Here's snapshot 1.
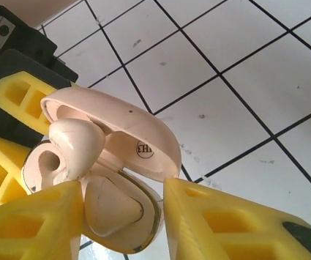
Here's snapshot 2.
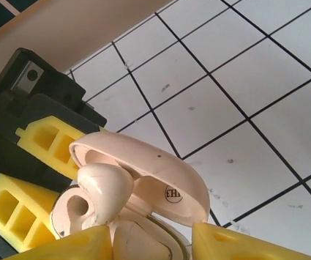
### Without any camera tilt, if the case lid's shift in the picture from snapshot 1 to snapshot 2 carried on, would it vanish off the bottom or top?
bottom

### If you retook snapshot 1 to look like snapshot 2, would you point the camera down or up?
up

